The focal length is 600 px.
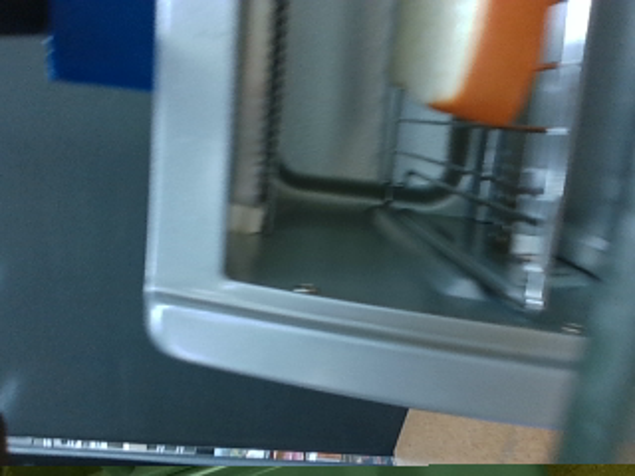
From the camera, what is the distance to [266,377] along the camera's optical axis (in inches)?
6.89

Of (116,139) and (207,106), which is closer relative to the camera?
(207,106)

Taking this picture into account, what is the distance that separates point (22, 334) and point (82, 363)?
6.8 cm

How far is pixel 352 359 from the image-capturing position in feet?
0.56

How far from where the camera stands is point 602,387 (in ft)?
0.55

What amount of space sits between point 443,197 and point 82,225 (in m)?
0.38

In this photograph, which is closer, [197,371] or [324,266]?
[324,266]

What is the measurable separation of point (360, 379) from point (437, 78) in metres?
0.10

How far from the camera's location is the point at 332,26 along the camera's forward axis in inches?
14.65

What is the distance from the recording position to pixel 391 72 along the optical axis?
11.07 inches

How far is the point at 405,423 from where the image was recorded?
75.1 cm

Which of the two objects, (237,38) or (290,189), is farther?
(290,189)

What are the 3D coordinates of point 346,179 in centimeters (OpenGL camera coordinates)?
(1.2, 3.8, -39.6)

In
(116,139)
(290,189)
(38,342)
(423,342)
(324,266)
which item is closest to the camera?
(423,342)

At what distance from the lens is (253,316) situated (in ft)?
0.57

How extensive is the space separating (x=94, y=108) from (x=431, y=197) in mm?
331

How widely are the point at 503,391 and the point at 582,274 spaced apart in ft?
0.34

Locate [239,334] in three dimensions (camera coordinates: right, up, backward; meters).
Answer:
(-0.025, -0.028, -0.174)

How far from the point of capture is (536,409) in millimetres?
168

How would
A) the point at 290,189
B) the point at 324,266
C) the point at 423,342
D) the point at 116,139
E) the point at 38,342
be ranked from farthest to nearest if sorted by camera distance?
the point at 38,342 > the point at 116,139 > the point at 290,189 > the point at 324,266 > the point at 423,342

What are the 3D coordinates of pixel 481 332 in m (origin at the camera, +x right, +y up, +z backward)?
(0.043, -0.027, -0.171)

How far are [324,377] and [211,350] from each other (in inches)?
1.33

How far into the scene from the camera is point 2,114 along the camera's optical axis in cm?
54.8
